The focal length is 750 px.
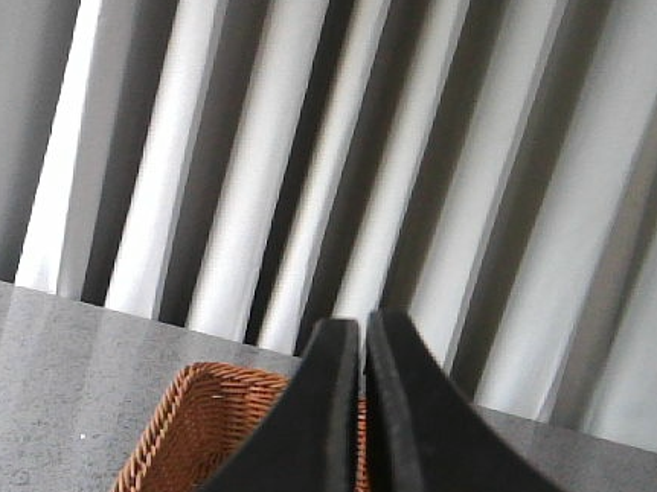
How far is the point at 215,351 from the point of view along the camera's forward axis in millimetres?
799

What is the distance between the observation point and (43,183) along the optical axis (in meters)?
0.814

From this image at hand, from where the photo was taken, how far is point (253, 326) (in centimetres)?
86.5

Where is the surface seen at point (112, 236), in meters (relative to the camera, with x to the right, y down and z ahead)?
(-0.241, -0.012, 0.859)

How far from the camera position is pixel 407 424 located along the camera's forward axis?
8.0cm

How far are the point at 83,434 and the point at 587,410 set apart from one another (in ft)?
1.809

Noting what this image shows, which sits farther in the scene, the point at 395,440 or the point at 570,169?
the point at 570,169

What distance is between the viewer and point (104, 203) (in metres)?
0.835

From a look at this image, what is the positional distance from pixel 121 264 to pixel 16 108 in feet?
0.645

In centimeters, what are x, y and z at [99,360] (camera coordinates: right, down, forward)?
(-20.9, 10.3, 71.7)

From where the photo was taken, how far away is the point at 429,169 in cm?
80.0

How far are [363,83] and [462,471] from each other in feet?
2.366

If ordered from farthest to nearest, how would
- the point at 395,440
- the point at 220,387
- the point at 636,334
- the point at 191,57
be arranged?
the point at 636,334 → the point at 191,57 → the point at 220,387 → the point at 395,440

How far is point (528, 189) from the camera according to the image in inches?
31.80

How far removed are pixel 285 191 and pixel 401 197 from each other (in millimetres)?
129

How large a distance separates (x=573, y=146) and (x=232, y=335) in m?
0.428

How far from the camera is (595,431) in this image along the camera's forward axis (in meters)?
0.865

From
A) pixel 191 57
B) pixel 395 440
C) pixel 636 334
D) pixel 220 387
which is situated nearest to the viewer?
pixel 395 440

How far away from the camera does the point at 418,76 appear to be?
76.6 cm

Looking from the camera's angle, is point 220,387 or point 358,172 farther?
point 358,172

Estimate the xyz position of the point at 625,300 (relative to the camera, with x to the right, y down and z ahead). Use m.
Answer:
(0.335, 0.062, 0.837)

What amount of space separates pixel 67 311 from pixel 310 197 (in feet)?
0.895

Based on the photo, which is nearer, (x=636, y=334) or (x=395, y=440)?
(x=395, y=440)
